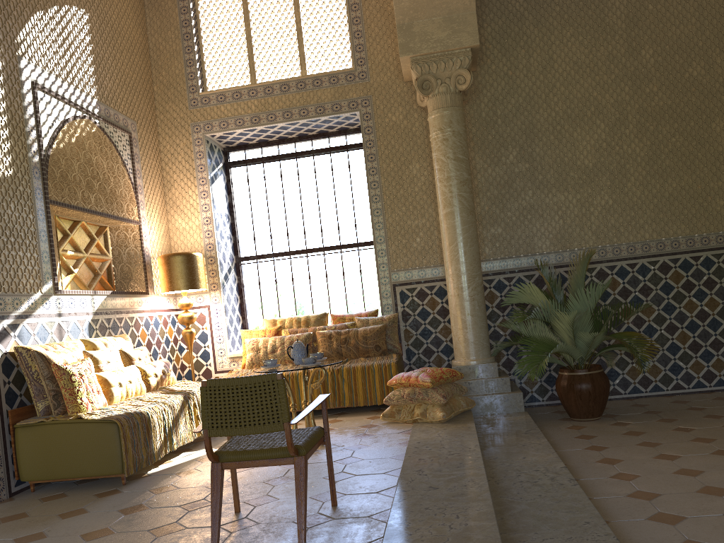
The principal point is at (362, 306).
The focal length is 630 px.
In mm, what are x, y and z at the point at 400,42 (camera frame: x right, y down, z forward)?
(590, -4045, 9578)

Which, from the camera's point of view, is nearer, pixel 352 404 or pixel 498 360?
pixel 352 404

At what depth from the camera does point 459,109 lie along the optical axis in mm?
9737

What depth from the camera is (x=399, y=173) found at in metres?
10.7

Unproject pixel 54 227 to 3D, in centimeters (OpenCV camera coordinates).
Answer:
(-405, -104, 823)

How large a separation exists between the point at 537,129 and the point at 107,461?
26.8 feet

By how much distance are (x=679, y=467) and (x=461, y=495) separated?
275 cm

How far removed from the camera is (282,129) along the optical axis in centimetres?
1137

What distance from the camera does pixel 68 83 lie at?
8.59m

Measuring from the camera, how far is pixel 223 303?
1118cm

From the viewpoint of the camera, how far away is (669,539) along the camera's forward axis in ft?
15.3

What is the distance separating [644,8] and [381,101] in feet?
14.7

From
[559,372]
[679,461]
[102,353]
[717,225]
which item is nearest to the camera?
[679,461]

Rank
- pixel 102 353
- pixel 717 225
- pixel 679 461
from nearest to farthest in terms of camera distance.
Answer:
1. pixel 679 461
2. pixel 102 353
3. pixel 717 225

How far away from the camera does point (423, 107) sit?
10639 mm

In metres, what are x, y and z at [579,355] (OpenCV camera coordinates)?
(3.01, 0.68, 8.68)

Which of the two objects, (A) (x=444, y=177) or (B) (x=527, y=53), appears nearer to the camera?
(A) (x=444, y=177)

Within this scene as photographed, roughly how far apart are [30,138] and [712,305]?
10.2m

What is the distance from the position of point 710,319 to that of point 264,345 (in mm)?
7246

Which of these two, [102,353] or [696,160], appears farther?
[696,160]

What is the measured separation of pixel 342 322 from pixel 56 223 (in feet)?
15.2

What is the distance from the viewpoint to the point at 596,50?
1026 cm

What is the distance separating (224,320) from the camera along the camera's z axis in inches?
440
